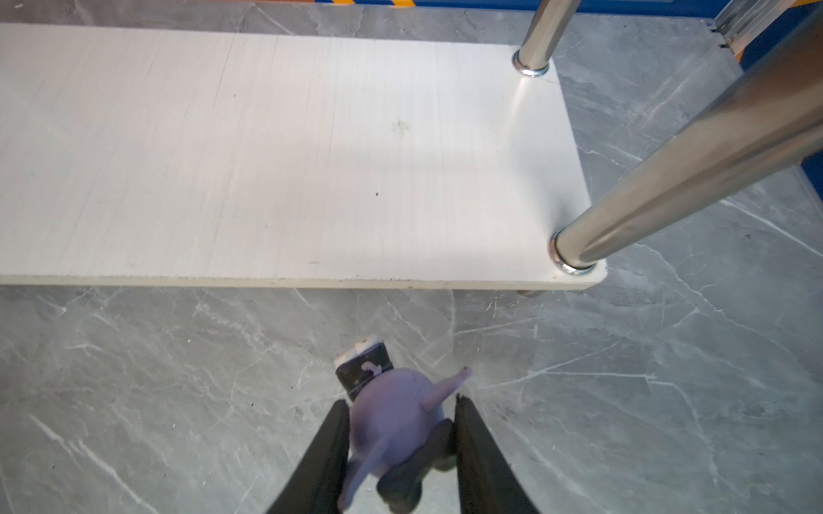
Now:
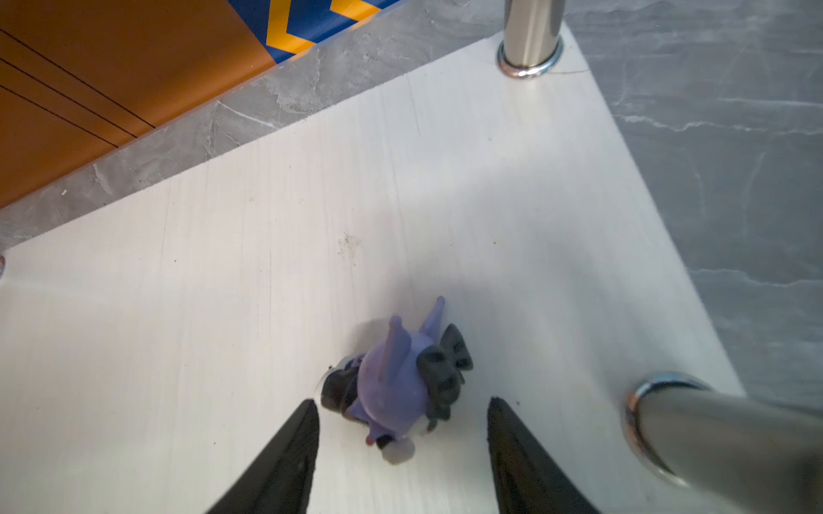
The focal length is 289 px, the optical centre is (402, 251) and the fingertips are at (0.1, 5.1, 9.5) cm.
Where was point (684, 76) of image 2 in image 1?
[594, 125]
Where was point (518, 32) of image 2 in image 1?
[533, 45]
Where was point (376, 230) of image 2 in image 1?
[421, 125]
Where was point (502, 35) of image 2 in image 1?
[519, 46]
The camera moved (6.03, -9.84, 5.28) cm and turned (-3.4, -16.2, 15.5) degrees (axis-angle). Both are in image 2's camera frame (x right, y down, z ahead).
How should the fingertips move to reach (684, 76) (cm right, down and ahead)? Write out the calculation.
Same point in image 1: (594, 125)
Lens distortion: small
Without the rotation = (594, 125) rotated by (3.4, 16.2, -15.5) degrees = (692, -9)
Disparity in y = -9 - 76 = -85 px
Pixels from centre = -9 - 251 = -260 px
Depth = (focal length × move down - pixels from centre × move ahead) / disparity = (289 × (-9.84) - (-260) × 5.28) / (-85) = (-2843.76 - (-1372.8)) / (-85) = -1470.96 / (-85) = 17.3 cm
Right of the camera ≈ 17.0 cm
Down from the camera ≈ -9.8 cm
Offset = (right, down, depth) - fingertips = (17.0, -9.8, 17.3) - (0.1, 5.1, 9.5) = (16.9, -14.9, 7.8) cm
Between the fingers? no
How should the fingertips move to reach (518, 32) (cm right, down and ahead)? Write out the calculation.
Same point in image 1: (533, 45)
Lens distortion: small, but non-square pixels can throw off triangulation
Depth by eye ≈ 13.2 cm
Right of the camera ≈ 5.3 cm
Down from the camera ≈ -9.3 cm
Offset = (right, down, depth) - fingertips = (5.3, -9.3, 13.2) - (0.1, 5.1, 9.5) = (5.2, -14.4, 3.7) cm
Between the fingers? no
